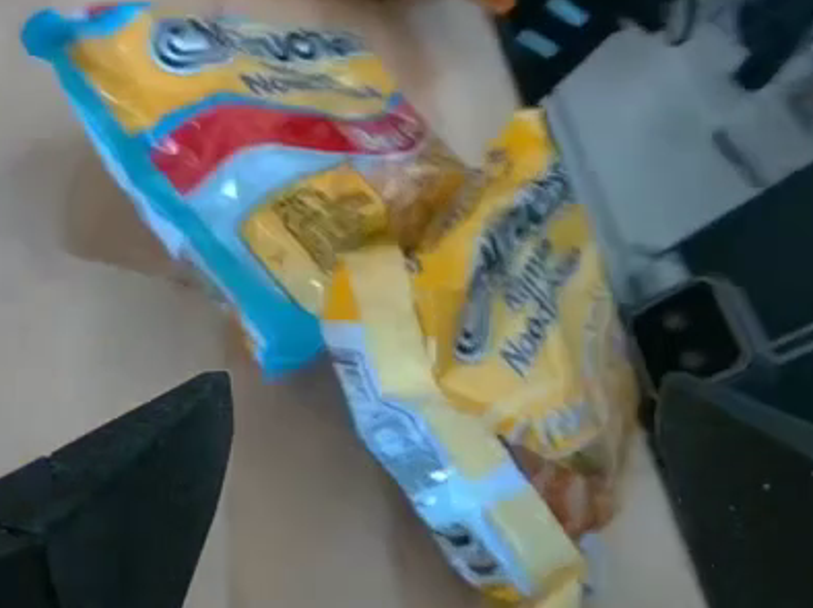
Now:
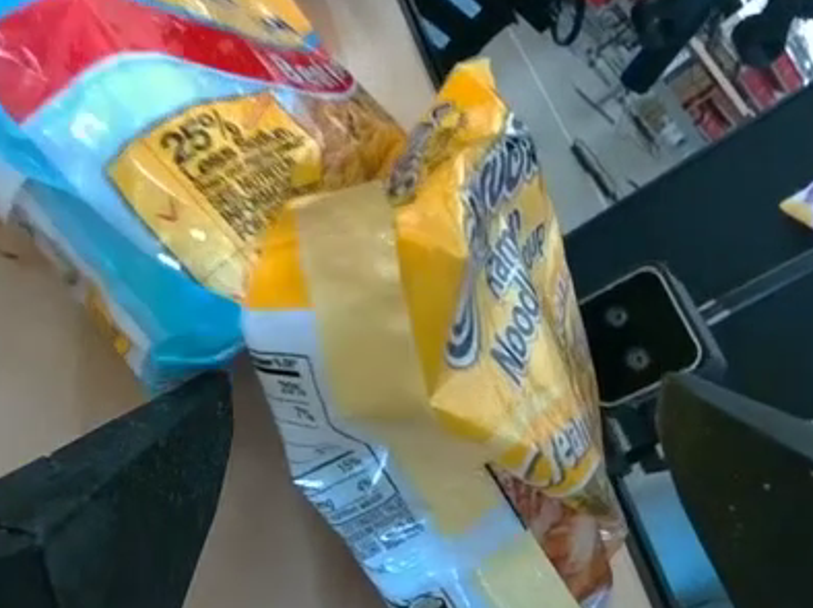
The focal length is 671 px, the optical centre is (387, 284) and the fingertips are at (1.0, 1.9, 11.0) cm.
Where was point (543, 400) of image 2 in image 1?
[544, 387]
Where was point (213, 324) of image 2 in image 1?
[305, 330]
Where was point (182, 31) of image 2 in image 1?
[288, 124]
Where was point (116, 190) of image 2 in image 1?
[244, 241]
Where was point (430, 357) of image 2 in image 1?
[443, 355]
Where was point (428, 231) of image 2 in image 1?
[440, 275]
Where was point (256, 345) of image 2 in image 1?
[331, 343]
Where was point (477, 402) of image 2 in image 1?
[480, 388]
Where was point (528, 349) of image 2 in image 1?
[537, 349]
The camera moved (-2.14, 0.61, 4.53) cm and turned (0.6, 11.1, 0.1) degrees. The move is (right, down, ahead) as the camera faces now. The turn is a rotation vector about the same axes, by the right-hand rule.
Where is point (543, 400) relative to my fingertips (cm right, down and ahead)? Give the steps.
Same point in image 1: (544, 387)
Lens distortion: small
With the camera's turn undone = (544, 387) rotated by (-0.6, -11.1, -0.1) degrees = (412, 391)
Parallax in x = 412 - 543 = -131 px
Pixels from centre = 412 - 387 = 25 px
Depth = (focal length × move right - pixels from centre × move ahead) / parallax = (671 × (-2.14) - 25 × 4.53) / (-131) = (-1435.94 - 113.25) / (-131) = -1549.19 / (-131) = 11.8 cm
Right of the camera = (x - centre x) × depth / focal length = (543 - 387) × 11.8 / 671 = 2.7 cm
Down from the camera = (y - centre y) × depth / focal length = (400 - 284) × 11.8 / 671 = 2.0 cm
From the fingertips = (right, down, depth) - fingertips = (2.7, 2.0, 11.8) - (1.0, 1.9, 11.0) = (1.7, 0.1, 0.8) cm
Is that point where the fingertips would close? maybe
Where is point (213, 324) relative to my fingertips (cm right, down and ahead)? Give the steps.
Same point in image 1: (305, 330)
Lens distortion: small
With the camera's turn undone = (305, 330) rotated by (-0.6, -11.1, -0.1) degrees = (168, 340)
Parallax in x = 168 - 213 = -45 px
Pixels from centre = 168 - 387 = -219 px
Depth = (focal length × move right - pixels from centre × move ahead) / parallax = (671 × (-2.14) - (-219) × 4.53) / (-45) = (-1435.94 - (-992.07)) / (-45) = -443.87 / (-45) = 9.9 cm
Right of the camera = (x - centre x) × depth / focal length = (213 - 387) × 9.9 / 671 = -2.6 cm
Down from the camera = (y - centre y) × depth / focal length = (324 - 284) × 9.9 / 671 = 0.6 cm
From the fingertips = (right, down, depth) - fingertips = (-2.6, 0.6, 9.9) - (1.0, 1.9, 11.0) = (-3.6, -1.3, -1.1) cm
Is that point where the fingertips would close? maybe
